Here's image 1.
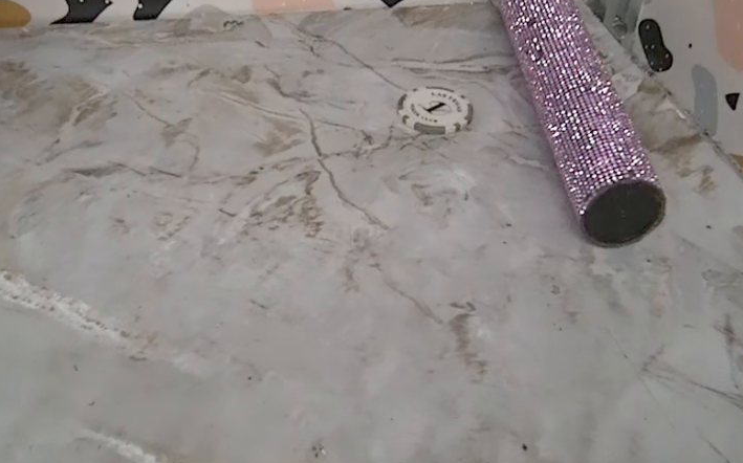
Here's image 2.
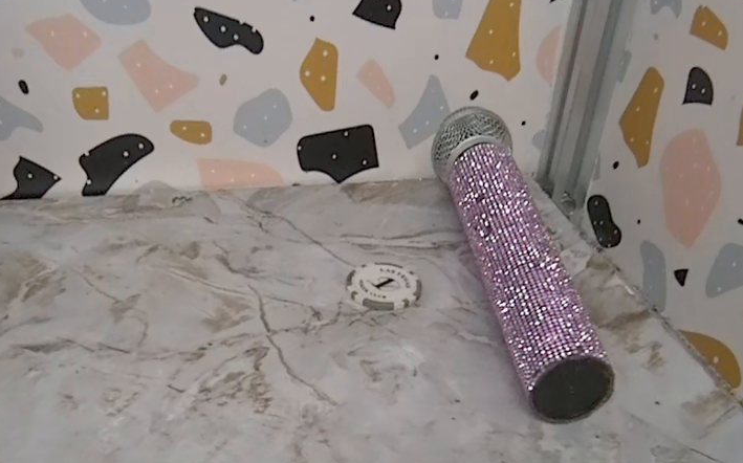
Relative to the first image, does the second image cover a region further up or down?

up

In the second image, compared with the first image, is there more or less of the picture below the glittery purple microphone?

less

